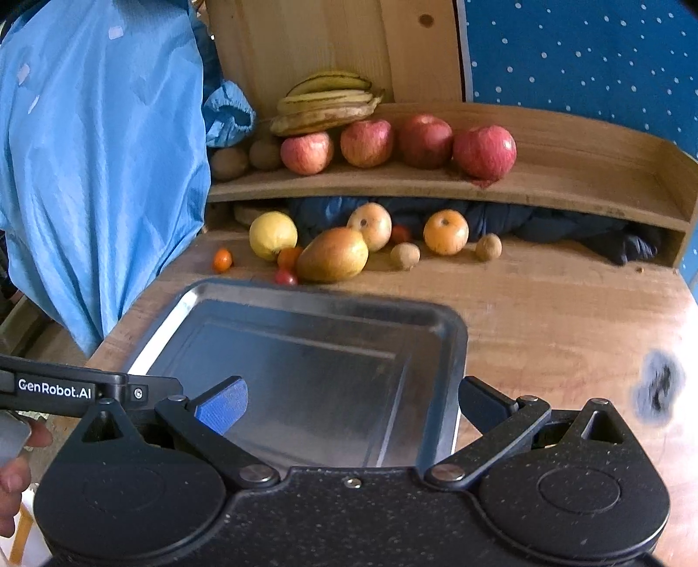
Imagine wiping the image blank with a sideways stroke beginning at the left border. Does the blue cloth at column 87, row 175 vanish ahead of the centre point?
yes
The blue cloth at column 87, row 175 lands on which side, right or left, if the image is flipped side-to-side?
right
